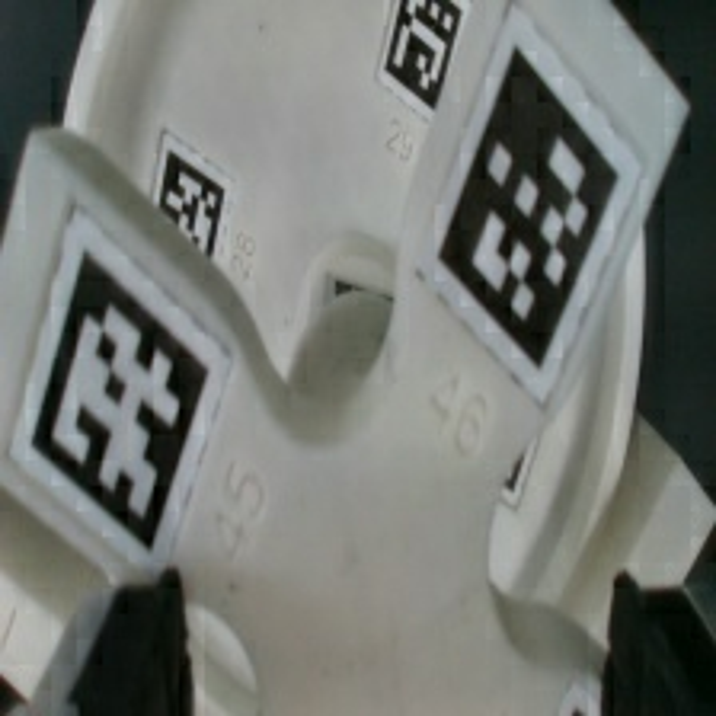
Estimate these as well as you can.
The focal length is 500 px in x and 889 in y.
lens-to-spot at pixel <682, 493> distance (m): 0.174
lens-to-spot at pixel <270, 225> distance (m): 0.184
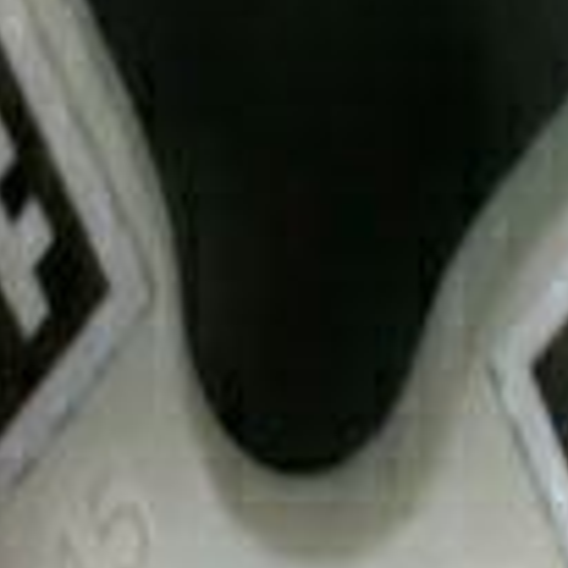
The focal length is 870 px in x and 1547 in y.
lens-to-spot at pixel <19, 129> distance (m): 0.075
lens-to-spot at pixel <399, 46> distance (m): 0.110
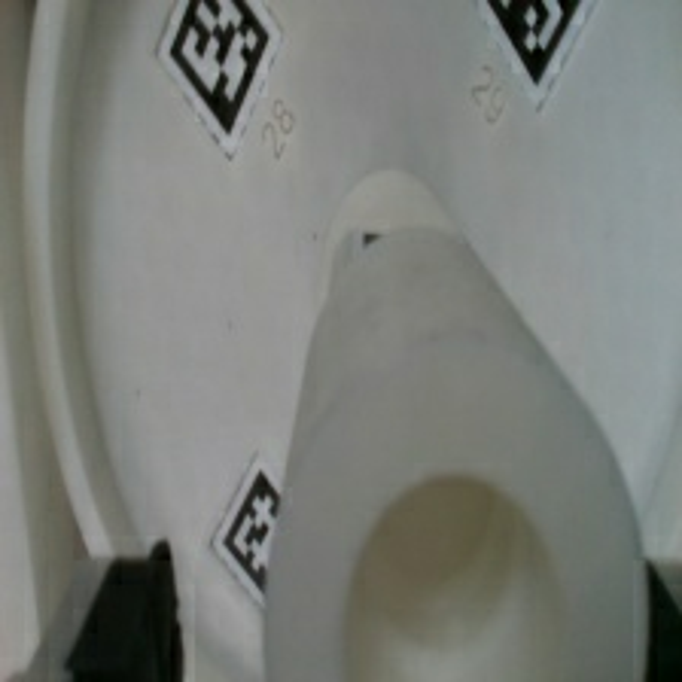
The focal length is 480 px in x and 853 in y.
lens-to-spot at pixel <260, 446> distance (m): 0.157
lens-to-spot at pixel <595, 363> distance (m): 0.153
